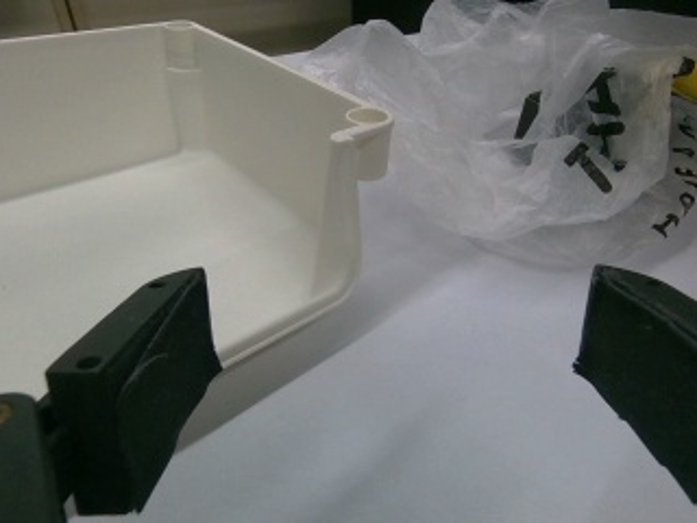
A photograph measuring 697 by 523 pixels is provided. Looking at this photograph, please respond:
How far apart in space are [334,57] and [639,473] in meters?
0.222

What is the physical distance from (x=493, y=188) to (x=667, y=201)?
0.099 metres

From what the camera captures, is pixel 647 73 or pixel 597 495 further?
pixel 647 73

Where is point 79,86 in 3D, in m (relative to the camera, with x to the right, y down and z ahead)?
(-0.153, -0.100, 0.268)

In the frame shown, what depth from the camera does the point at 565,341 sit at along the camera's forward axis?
8.13 inches

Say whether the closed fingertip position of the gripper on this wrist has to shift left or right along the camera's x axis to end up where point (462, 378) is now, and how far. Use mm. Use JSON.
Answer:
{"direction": "right", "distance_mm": 36}

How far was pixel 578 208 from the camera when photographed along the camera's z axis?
8.69 inches

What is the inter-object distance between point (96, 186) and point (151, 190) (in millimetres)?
34

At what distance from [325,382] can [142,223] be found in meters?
0.144

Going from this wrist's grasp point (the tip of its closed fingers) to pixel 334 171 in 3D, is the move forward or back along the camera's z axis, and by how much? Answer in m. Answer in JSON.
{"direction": "forward", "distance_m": 0.063}

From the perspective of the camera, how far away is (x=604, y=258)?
24.7 centimetres

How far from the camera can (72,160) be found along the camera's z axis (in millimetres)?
283

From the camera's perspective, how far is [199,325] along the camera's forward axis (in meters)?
0.089

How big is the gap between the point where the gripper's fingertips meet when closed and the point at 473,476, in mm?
85

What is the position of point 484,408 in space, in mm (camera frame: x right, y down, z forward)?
(52, 56, 179)

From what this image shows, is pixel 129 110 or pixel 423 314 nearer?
pixel 423 314

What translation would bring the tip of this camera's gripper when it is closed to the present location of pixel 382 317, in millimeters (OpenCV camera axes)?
(5, 17, 100)

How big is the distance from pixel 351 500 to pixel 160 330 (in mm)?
103

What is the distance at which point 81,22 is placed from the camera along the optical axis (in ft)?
4.120

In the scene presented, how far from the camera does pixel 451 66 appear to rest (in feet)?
0.850

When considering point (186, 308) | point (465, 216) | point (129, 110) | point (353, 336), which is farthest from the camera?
point (129, 110)

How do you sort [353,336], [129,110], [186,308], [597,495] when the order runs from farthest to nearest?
1. [129,110]
2. [353,336]
3. [597,495]
4. [186,308]

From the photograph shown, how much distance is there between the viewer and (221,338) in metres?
0.199

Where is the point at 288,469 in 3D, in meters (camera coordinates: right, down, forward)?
(-0.020, 0.070, 0.158)

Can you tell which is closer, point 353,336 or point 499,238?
point 353,336

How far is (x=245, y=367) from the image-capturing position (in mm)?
188
